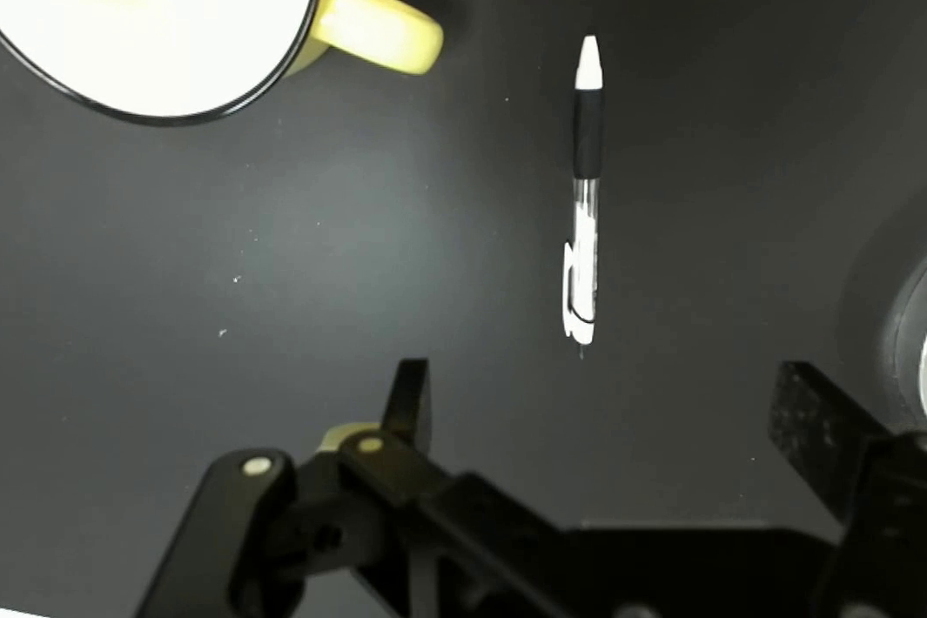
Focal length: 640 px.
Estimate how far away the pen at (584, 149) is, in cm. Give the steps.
Physical size ≈ 13.0 cm
Opposite edges: (577, 342), (589, 36)
Size in the image = √((589 − 577)² + (342 − 36)²) = 306 px
Distance = focal length × physical size ÷ size in the image = 640 × 13.0 ÷ 306 = 27.2 cm
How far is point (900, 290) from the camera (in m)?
0.295
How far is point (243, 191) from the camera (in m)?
0.271
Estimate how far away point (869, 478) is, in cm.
9.8
